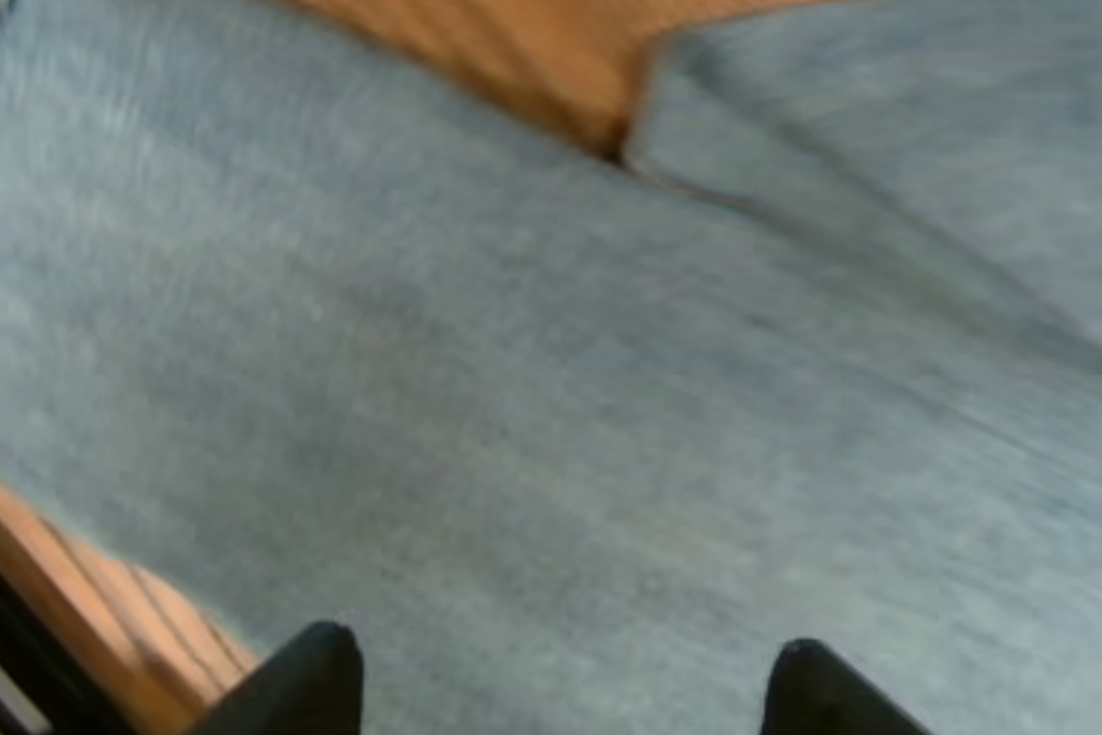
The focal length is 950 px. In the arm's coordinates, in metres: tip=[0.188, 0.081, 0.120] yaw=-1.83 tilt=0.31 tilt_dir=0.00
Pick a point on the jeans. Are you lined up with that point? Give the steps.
Jeans: pixel (931, 379)
Going straight down, the gripper lands at: (612, 402)
Error right in the image: about 0.072 m
Error up in the image: about 0.008 m
Image right, in the arm's axes = (cos(yaw), sin(yaw)) = (cos(-1.83), sin(-1.83)) = (-0.256, -0.967)
Image up, in the arm's axes = (-sin(yaw), cos(yaw)) = (0.967, -0.256)
Move = error right * image right + error up * image up = 0.072 * (-0.256, -0.967) + 0.008 * (0.967, -0.256) = (-0.011, -0.072) m
Goal = tip + move = (0.188, 0.081) + (-0.011, -0.072) = (0.177, 0.009) m
Length of the move = sqrt((-0.011)^2 + (-0.072)^2) = 0.073 m
Lined up (within 0.02 m)? 0.073 >= 0.02, so no
